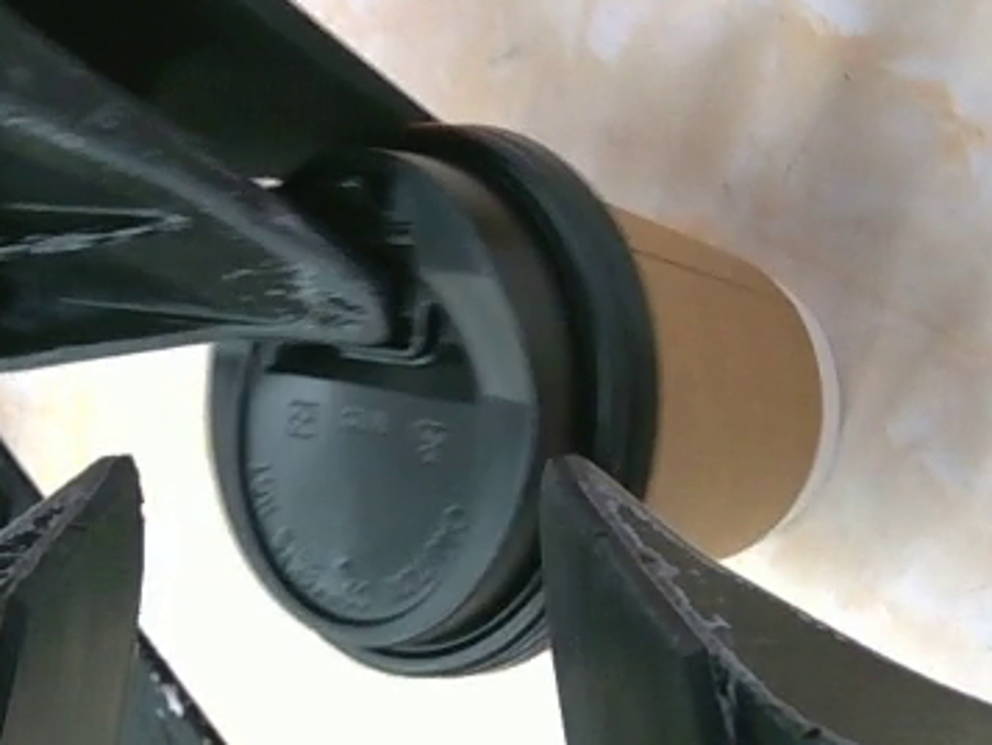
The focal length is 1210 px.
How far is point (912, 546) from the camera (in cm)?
22.4
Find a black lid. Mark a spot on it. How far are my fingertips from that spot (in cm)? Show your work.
Where the fingertips would meet: pixel (344, 477), depth ~ 14.9 cm
Black lid: pixel (379, 448), depth ~ 18.5 cm
Forward = object depth - fingertip depth = 18.5 - 14.9 = 3.6 cm
Right of the fingertips ~ 0.4 cm
Down from the fingertips ~ 0.1 cm
Total distance = sqrt(forward**2 + right**2 + down**2) = sqrt(3.6**2 + 0.4**2 + 0.1**2) = 3.6 cm
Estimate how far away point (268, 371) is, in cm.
20.6
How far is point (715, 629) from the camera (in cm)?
9.1
